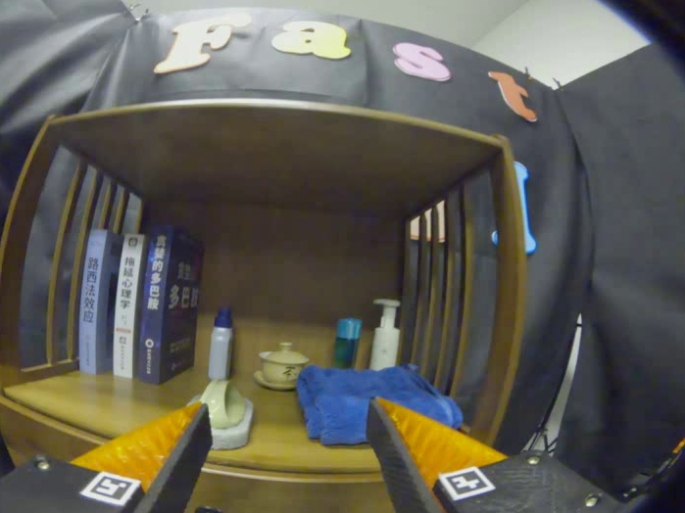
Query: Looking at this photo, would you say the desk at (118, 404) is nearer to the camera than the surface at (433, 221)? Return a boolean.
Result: true
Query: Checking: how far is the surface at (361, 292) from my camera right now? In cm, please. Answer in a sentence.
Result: The estimated depth of the surface at (361, 292) from the camera is 62.2 cm.
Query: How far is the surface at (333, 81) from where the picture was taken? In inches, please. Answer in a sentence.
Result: From where the picture was taken, the surface at (333, 81) is about 28.0 in away.
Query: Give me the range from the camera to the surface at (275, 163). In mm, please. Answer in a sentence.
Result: The surface at (275, 163) lies at roughly 419 mm from the camera.
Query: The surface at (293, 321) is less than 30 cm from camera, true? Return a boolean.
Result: false
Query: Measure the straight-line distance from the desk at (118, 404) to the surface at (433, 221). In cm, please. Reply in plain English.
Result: Straight-line distance, the desk at (118, 404) to the surface at (433, 221): 54.2 cm.
